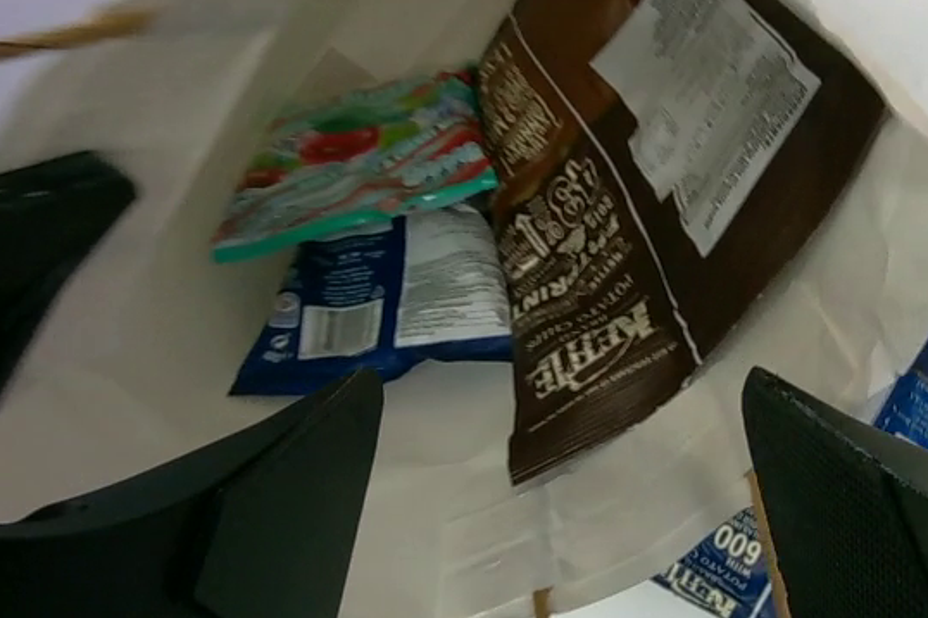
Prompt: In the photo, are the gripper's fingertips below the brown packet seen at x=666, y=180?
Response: Yes

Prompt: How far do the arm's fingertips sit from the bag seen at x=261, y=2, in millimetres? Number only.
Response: 109

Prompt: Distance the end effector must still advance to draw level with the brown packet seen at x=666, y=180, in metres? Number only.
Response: 0.11

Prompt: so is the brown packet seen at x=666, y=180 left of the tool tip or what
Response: No

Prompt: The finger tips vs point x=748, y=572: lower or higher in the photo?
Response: Higher

